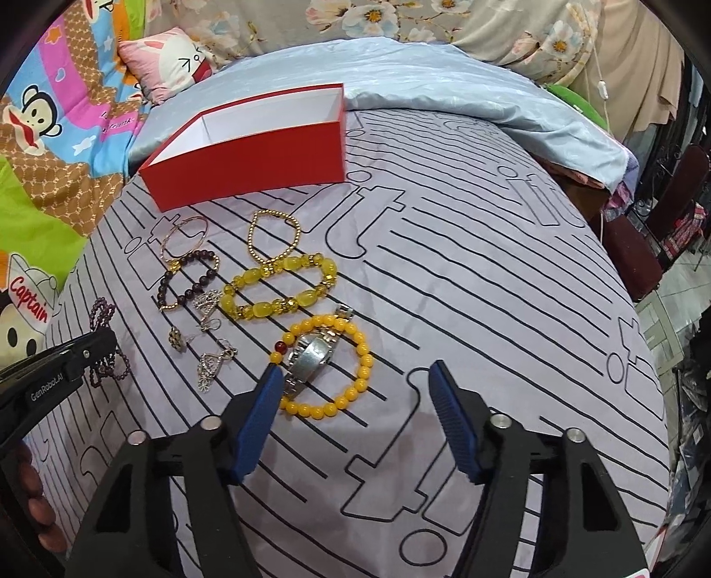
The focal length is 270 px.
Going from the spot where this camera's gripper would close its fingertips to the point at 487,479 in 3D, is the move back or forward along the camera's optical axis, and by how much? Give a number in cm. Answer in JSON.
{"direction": "back", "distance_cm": 7.0}

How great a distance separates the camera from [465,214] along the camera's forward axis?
0.22 m

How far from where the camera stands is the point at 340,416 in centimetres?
14.3

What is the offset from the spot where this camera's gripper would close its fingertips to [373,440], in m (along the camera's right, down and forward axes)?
(0.008, 0.040, 0.006)

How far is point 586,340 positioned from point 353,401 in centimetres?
17.8

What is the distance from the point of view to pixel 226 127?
335 millimetres

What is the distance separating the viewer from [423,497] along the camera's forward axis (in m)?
0.12

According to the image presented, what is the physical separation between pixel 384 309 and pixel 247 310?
92mm

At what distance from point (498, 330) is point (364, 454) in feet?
0.38

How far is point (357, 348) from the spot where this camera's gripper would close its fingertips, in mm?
36

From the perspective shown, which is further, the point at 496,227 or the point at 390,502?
the point at 496,227

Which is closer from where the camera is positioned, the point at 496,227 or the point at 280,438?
the point at 280,438

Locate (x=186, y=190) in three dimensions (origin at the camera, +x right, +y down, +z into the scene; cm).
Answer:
(-18.5, -11.8, 24.2)

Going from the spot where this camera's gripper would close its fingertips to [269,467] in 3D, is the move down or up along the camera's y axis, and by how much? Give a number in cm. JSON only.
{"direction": "down", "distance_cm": 5.6}

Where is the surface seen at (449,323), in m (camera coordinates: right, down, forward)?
(0.059, 0.015, 0.170)

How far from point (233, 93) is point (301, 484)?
2.202 ft

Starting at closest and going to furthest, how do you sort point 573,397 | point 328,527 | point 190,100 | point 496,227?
1. point 328,527
2. point 573,397
3. point 496,227
4. point 190,100

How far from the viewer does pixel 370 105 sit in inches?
14.41

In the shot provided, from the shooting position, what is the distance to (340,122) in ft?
0.68

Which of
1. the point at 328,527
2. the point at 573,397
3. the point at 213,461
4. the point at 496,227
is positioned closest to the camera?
the point at 213,461

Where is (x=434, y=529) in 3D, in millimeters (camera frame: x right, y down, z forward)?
(41, 122, 103)

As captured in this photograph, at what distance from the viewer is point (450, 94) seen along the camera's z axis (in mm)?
370

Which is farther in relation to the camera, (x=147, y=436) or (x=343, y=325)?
(x=343, y=325)

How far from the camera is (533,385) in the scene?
14.3 cm

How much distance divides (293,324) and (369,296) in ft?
0.17

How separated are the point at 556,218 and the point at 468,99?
29.9 centimetres

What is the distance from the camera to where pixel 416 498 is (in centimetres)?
11.5
